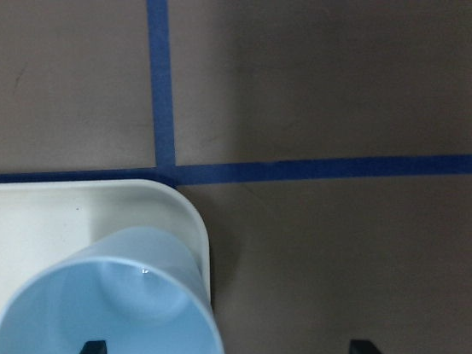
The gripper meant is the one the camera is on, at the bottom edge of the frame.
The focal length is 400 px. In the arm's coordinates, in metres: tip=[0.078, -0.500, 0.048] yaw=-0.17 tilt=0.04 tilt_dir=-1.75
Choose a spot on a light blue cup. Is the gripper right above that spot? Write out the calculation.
Light blue cup: at (140, 316)
Where the gripper would land: (224, 297)
Gap right in the picture ≈ -0.045 m
Gap up in the picture ≈ -0.009 m
Picture right, in the arm's axes = (cos(yaw), sin(yaw)) = (cos(-0.17), sin(-0.17)) = (0.986, -0.169)
Picture up, in the arm's axes = (-sin(yaw), cos(yaw)) = (0.169, 0.986)
Move = gap right · picture right + gap up · picture up = -0.045 · (0.986, -0.169) + (-0.009) · (0.169, 0.986) = (-0.046, -0.001) m
Target = tip + move = (0.078, -0.500) + (-0.046, -0.001) = (0.032, -0.501) m
Distance to move = √((-0.046)² + (-0.001)²) = 0.046 m
Lined up (within 0.02 m)? 0.046 ≥ 0.02, so no
